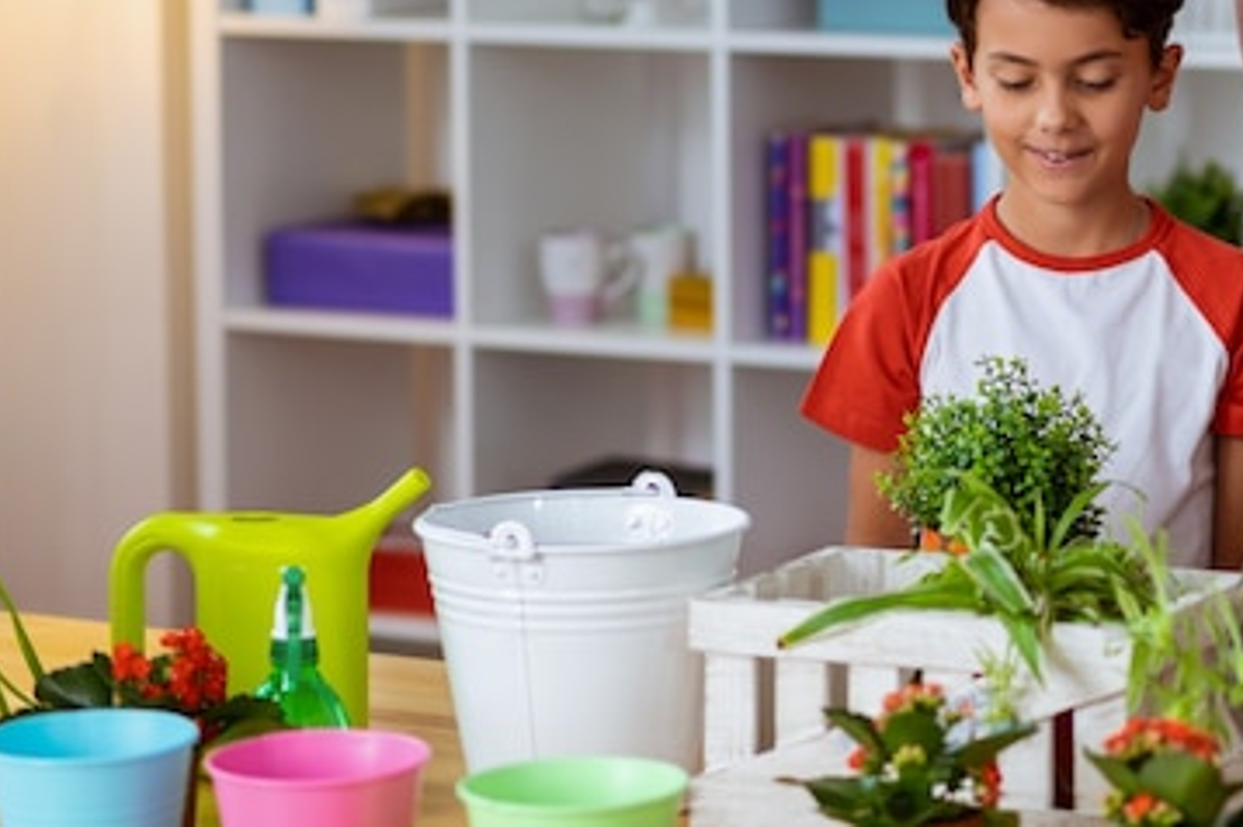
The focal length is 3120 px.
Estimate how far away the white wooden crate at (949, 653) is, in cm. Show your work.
Opposite edges: (690, 646), (1124, 690)
Actual size ≈ 22.3 cm
Size in pixels = √((1124 − 690)² + (690 − 646)²) = 436 px
Depth = focal length × actual size / size in pixels = 3120 × 22.3 / 436 = 159.6 cm
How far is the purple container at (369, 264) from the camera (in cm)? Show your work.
Opposite edges: (261, 260), (453, 274)
Actual size ≈ 26.0 cm
Size in pixels = √((453 − 261)² + (274 − 260)²) = 193 px
Depth = focal length × actual size / size in pixels = 3120 × 26.0 / 193 = 420.3 cm
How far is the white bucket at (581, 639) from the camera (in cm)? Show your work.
Opposite edges: (414, 524), (751, 524)
Actual size ≈ 18.1 cm
Size in pixels = 751 − 414 = 337 px
Depth = focal length × actual size / size in pixels = 3120 × 18.1 / 337 = 167.6 cm
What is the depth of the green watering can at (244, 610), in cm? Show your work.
Opposite edges: (113, 643), (427, 473)
Actual size ≈ 21.1 cm
Size in pixels = √((427 − 113)² + (643 − 473)²) = 357 px
Depth = focal length × actual size / size in pixels = 3120 × 21.1 / 357 = 184.4 cm
